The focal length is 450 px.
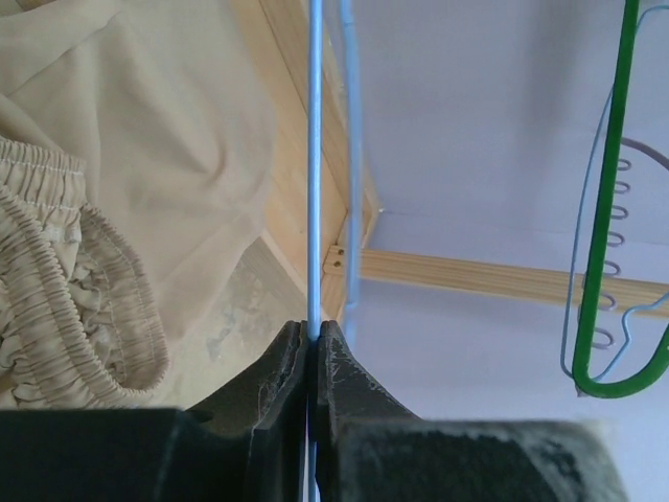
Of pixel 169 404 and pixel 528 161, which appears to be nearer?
pixel 169 404

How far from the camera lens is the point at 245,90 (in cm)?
42.7

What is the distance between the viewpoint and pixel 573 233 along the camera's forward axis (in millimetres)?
870

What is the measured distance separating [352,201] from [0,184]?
2.077 ft

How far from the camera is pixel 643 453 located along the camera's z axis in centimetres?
67.9

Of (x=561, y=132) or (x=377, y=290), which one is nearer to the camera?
(x=561, y=132)

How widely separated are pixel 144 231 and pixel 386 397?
32.8 cm

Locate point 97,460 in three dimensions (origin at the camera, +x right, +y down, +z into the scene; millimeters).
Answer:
(-16, 15, 31)

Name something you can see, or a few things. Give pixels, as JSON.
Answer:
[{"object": "blue hanger", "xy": [315, 158]}]

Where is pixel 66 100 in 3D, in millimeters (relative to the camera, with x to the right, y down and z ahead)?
(-160, -89, 268)

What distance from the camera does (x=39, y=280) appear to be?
0.196 meters

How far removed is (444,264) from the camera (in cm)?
67.3

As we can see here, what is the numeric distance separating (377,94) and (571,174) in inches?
13.43

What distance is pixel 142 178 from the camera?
0.351 m

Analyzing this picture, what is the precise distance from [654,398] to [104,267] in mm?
818

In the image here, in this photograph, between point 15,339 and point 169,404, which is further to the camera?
point 169,404

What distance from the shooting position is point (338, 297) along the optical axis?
2.367 feet

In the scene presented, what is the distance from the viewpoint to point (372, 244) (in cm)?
97.8
